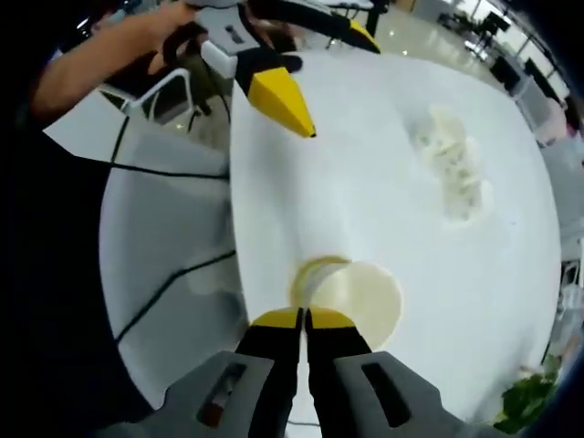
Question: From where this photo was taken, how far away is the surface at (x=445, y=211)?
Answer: Approximately 0.254 metres.

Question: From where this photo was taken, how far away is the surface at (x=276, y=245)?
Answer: Approximately 0.255 metres.

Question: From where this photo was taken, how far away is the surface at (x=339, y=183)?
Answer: Approximately 0.267 metres.

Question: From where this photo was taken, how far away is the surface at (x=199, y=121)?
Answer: Approximately 1.097 metres.

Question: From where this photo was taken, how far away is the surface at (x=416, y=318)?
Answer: Approximately 0.227 metres.

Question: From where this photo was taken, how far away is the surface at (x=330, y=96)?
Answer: Approximately 0.298 metres.

